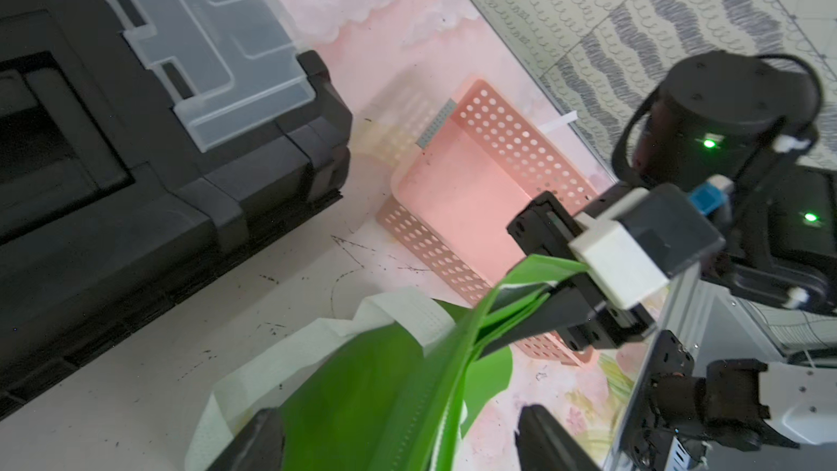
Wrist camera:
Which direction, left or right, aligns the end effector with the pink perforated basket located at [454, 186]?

right

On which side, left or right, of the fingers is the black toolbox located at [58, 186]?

left

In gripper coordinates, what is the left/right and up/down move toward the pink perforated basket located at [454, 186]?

right by 7.3cm / down by 9.3cm

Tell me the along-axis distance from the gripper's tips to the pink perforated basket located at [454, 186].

approximately 39.7cm

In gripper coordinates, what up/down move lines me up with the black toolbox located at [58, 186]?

up by 2.5cm

